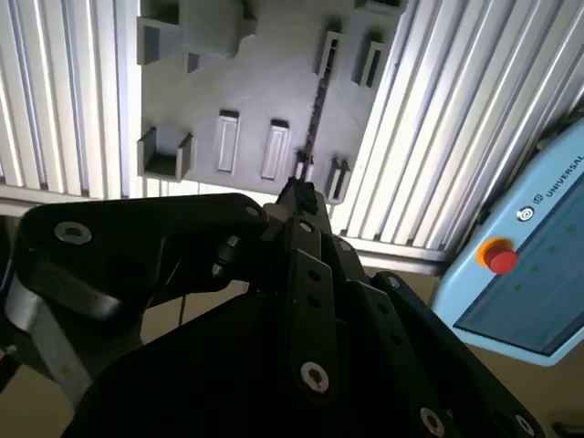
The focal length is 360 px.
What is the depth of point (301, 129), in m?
0.338
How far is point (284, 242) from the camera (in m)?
0.109
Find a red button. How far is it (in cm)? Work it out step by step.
Position in the image: (502, 259)
Endpoints: (490, 248), (511, 269)
Size in the image = √((511 − 490)² + (269 − 248)²) = 30 px
Physical size ≈ 2.9 cm
Depth = focal length × physical size / size in the image = 360 × 2.9 / 30 = 34.8 cm
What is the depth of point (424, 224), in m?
0.403
